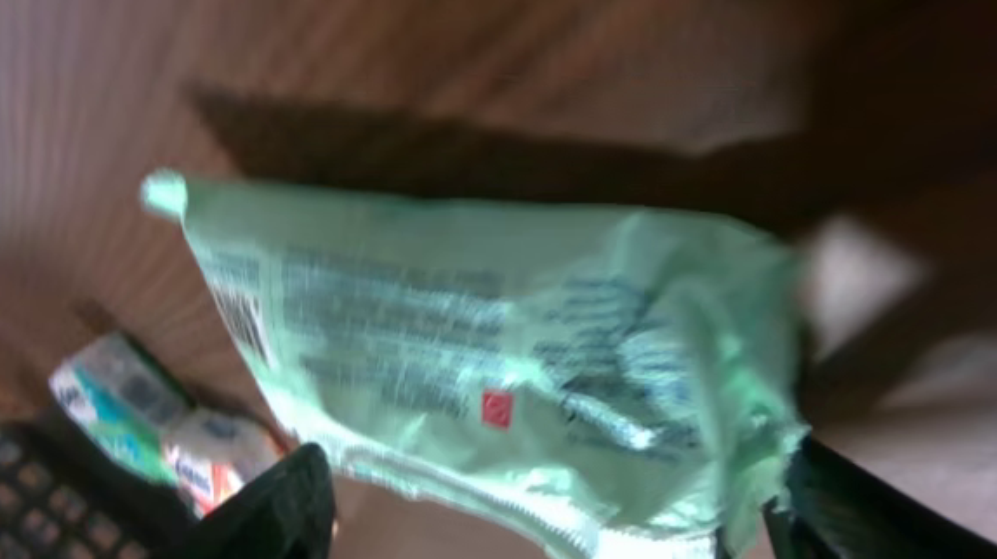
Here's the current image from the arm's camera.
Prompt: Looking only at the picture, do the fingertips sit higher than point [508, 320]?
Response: no

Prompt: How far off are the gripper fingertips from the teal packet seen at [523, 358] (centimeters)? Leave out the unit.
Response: 2.6

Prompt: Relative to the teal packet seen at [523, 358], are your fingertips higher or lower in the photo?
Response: lower

